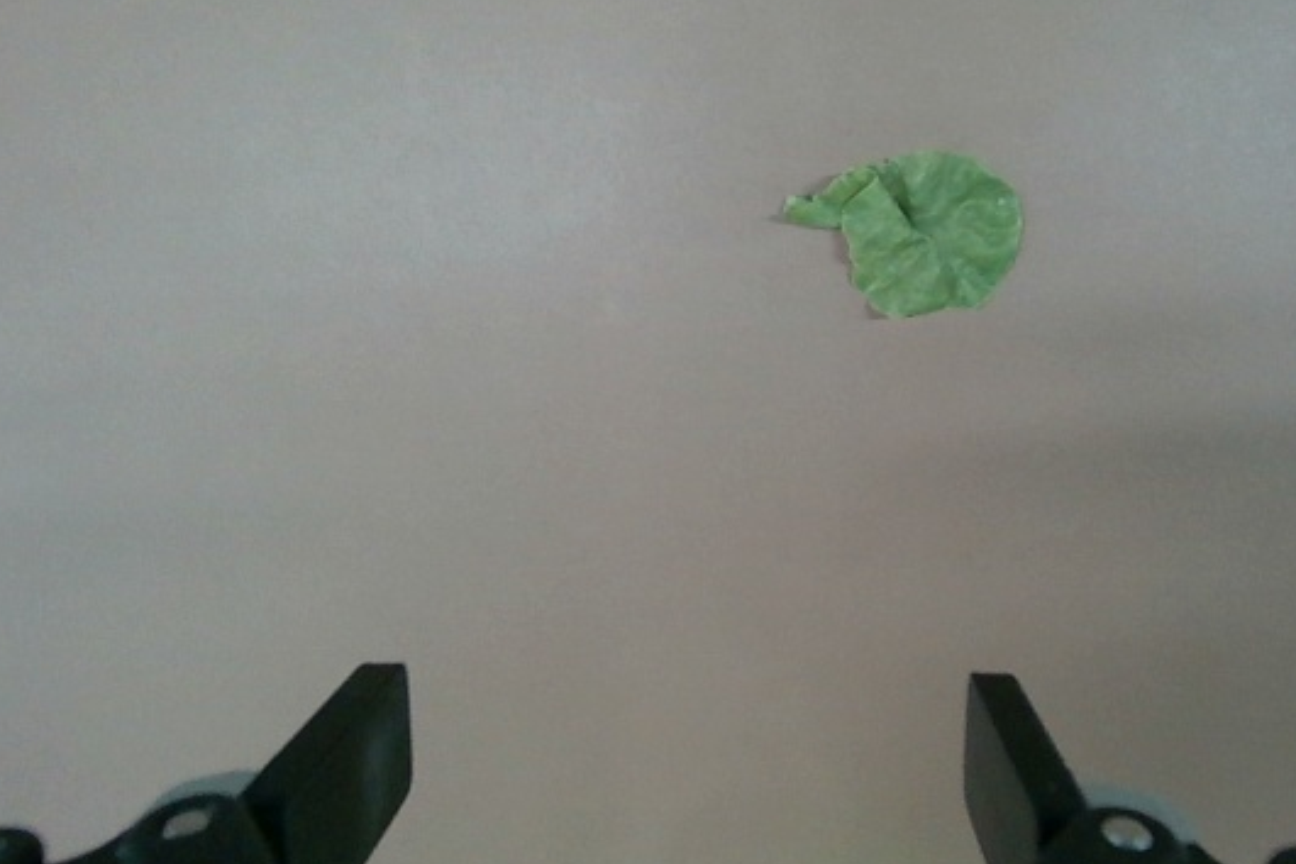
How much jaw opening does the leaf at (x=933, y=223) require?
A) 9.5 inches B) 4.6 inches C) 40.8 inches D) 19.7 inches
B
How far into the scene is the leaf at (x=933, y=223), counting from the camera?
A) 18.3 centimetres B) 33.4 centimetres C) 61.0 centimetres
C
